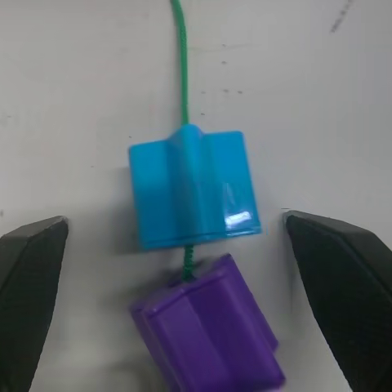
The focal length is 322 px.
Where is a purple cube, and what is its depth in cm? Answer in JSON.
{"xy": [211, 335], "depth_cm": 7.7}
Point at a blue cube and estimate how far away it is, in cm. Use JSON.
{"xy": [194, 187], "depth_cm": 8.2}
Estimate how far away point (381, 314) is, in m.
0.061
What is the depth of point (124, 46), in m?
0.118
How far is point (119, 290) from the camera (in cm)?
10.0
